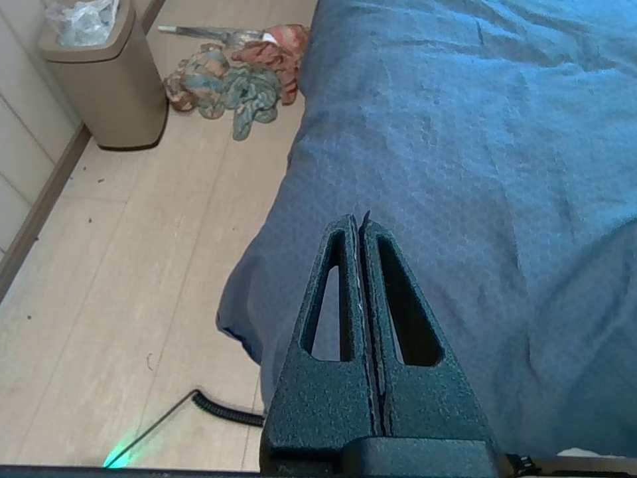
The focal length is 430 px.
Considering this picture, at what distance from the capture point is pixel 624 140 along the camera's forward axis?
317 millimetres

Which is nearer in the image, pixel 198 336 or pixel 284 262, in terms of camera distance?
pixel 284 262

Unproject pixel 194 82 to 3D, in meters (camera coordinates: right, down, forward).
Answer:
(-0.331, -0.414, 1.147)

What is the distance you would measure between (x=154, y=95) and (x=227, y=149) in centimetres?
21.4

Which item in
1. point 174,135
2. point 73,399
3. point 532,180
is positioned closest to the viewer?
point 532,180

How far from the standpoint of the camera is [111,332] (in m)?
0.924

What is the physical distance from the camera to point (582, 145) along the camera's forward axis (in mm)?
316

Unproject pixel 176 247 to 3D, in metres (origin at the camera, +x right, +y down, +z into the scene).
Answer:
(-0.333, 0.020, 1.005)

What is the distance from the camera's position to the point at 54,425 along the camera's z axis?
2.707 ft

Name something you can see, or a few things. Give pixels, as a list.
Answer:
- coiled cable (219,409)

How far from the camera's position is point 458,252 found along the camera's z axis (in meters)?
0.295

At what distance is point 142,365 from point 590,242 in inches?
33.33

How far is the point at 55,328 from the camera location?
3.036ft

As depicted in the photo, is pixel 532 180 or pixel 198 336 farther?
pixel 198 336

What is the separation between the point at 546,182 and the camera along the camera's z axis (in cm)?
30.5

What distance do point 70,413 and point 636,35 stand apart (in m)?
1.035

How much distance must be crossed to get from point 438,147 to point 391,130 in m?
0.039

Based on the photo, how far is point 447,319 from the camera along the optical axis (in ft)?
0.977
